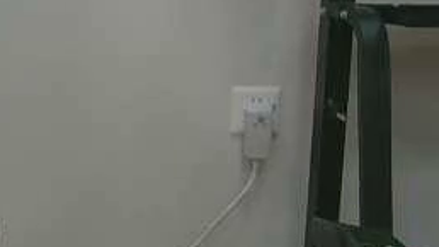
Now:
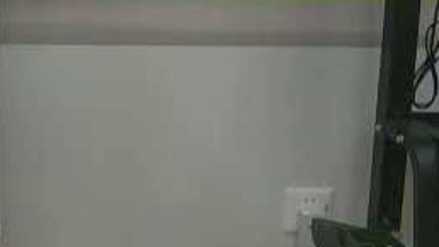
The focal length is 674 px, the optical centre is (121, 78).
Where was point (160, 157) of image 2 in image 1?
[101, 55]
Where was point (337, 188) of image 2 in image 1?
[284, 86]
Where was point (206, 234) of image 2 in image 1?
[150, 138]
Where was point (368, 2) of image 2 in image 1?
out of view
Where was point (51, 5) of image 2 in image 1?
out of view
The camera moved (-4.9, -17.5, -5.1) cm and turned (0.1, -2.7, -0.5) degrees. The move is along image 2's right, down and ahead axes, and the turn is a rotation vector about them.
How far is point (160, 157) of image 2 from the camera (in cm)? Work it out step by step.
In image 1: (101, 55)
Lens distortion: small
Without the rotation = (101, 55) rotated by (-0.1, 2.7, 0.5) degrees = (133, 56)
Shift in y = 56 - 157 = -101 px
Pixels from centre = 56 - 78 = -22 px
Depth = (focal length * move down - pixels from centre * move ahead) / shift = (674 * (-17.5) - (-22) * (-5.1)) / (-101) = (-11795 - 112.2) / (-101) = -11907.2 / (-101) = 117.9 cm
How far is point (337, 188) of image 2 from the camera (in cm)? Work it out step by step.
In image 1: (284, 86)
Lens distortion: small
Without the rotation = (284, 86) rotated by (-0.1, 2.7, 0.5) degrees = (318, 89)
Shift in y = 89 - 188 = -99 px
Pixels from centre = 89 - 78 = 11 px
Depth = (focal length * move down - pixels from centre * move ahead) / shift = (674 * (-17.5) - 11 * (-5.1)) / (-99) = (-11795 - (-56.1)) / (-99) = -11738.9 / (-99) = 118.6 cm
